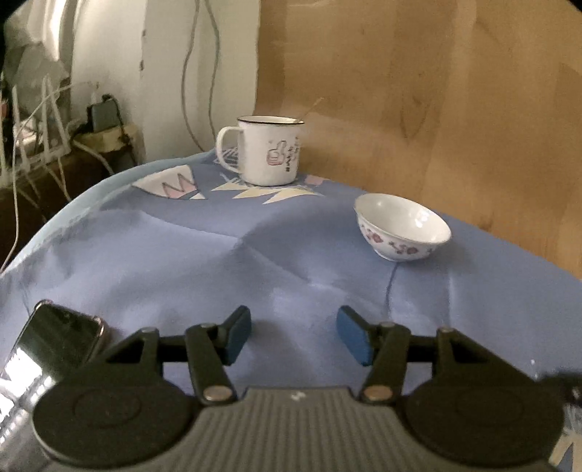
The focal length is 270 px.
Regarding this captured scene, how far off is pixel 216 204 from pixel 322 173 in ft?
0.729

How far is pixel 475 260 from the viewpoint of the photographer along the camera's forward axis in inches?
9.95

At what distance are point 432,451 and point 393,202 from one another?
0.851ft

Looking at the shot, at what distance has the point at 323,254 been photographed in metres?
0.230

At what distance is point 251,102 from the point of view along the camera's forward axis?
0.465 meters

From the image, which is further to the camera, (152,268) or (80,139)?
(80,139)

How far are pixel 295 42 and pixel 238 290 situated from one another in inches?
16.66

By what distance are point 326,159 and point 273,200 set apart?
0.628 ft

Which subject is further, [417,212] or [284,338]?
[417,212]

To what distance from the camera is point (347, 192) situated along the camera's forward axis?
0.355 metres

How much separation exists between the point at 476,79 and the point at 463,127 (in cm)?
8.5

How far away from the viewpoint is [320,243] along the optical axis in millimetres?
242

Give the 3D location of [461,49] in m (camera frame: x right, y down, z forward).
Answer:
(0.242, -0.296, 0.261)

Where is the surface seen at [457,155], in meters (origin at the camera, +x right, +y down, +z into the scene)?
(0.249, -0.146, 0.350)

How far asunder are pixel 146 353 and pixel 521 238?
495 mm

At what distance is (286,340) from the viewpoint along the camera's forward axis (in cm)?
15.6

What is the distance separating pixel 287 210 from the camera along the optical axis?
0.875ft

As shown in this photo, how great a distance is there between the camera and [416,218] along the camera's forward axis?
0.853ft

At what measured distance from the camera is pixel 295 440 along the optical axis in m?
0.043

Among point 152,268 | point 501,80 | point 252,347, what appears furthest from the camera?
point 501,80

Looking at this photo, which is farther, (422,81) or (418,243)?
(422,81)

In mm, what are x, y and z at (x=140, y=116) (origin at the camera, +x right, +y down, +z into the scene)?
(-295, -247, 399)

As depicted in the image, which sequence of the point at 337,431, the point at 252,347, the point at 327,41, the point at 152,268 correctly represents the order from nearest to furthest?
1. the point at 337,431
2. the point at 252,347
3. the point at 152,268
4. the point at 327,41
